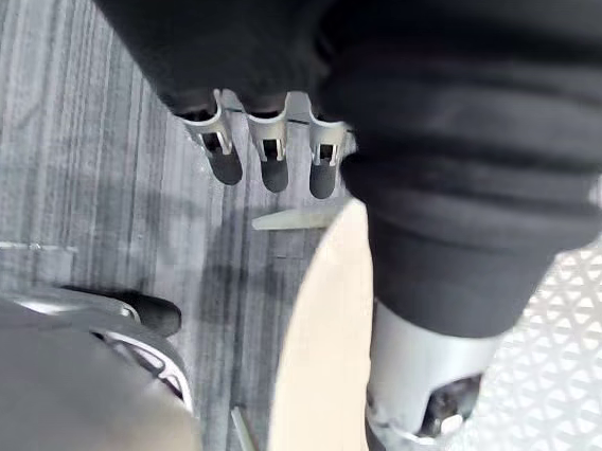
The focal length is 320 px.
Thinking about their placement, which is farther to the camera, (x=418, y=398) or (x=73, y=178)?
(x=73, y=178)

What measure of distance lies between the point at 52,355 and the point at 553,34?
0.193 m

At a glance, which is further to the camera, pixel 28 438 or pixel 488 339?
pixel 28 438

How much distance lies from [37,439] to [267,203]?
523 millimetres

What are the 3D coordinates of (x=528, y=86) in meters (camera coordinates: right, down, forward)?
(0.031, -0.019, 0.043)

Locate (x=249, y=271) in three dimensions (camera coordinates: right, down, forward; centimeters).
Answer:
(-9.8, 8.8, 60.8)

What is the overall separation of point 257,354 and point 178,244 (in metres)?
0.251

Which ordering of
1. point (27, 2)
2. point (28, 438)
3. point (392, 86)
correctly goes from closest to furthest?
point (392, 86), point (28, 438), point (27, 2)

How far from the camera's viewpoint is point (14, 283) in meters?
0.511

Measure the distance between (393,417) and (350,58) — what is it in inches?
3.29

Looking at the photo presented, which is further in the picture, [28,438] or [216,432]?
[216,432]

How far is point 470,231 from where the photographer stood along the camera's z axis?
0.054 meters

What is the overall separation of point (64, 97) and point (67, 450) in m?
0.588

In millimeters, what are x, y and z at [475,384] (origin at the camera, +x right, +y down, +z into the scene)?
(40, 37, 71)

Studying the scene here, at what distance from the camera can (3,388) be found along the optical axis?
0.117 metres

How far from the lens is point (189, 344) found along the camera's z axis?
574mm

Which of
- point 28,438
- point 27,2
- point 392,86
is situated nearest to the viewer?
point 392,86

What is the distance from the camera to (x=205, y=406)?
57.7 cm

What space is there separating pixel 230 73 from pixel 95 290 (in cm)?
58.6

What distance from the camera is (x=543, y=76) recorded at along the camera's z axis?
41mm

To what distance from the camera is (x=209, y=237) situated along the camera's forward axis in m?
0.590

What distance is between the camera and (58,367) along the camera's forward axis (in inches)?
5.56

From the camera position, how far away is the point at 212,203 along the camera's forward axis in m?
0.594
